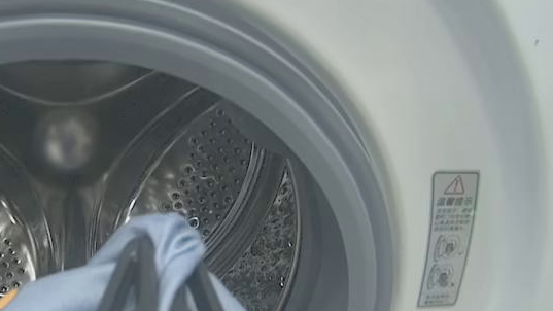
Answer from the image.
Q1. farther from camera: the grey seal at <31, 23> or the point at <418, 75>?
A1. That's the point at <418, 75>.

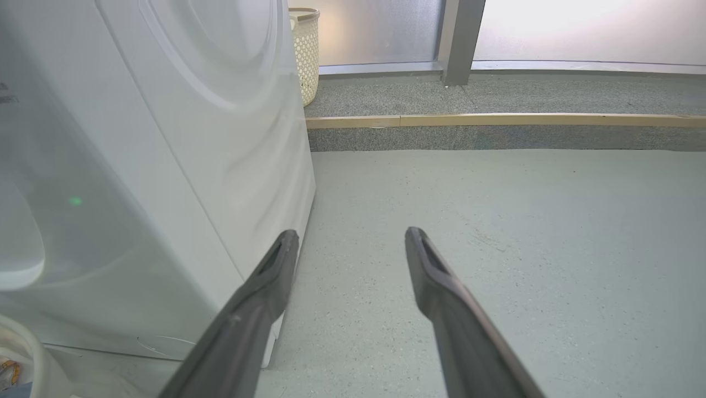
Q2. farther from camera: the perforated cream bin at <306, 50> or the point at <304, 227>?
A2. That's the perforated cream bin at <306, 50>.

